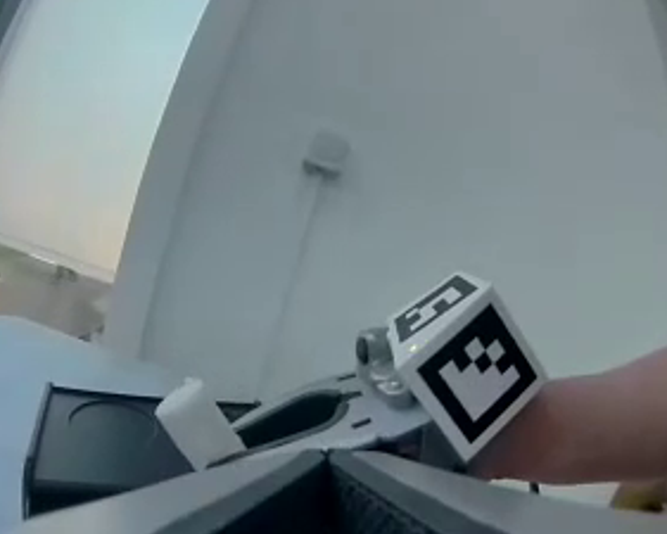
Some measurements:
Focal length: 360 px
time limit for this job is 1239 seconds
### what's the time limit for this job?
1239 seconds

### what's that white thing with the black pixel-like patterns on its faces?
it's a cube with fiducial markers on it.

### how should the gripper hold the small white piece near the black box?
gently, by its sides

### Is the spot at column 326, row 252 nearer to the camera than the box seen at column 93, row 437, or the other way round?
The box seen at column 93, row 437

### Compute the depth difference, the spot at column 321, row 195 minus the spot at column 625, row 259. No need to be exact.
About -125 mm

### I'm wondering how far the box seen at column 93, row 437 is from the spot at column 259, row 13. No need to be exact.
About 894 mm

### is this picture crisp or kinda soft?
it's pretty soft and hazy, with the background looking blurry.

